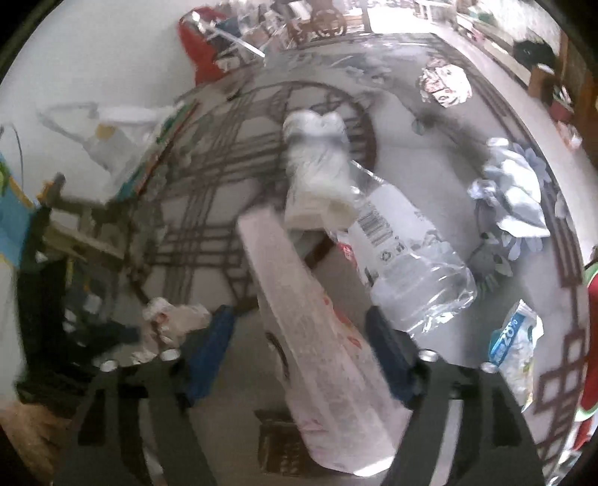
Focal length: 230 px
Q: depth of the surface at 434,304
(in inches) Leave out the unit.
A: 4.1
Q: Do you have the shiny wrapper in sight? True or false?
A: True
